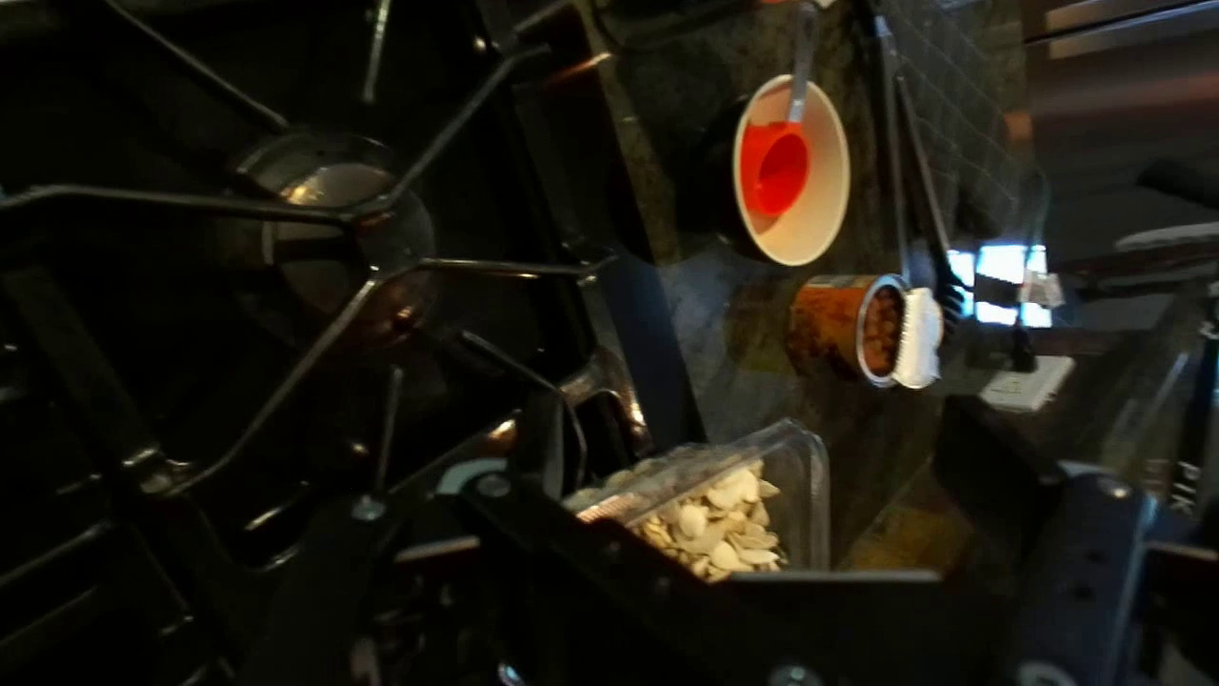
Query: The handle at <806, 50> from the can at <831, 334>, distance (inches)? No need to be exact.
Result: 8in
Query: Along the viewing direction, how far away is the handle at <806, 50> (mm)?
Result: 415mm
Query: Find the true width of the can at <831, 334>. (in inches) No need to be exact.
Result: 3in
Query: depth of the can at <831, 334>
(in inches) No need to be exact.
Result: 20in
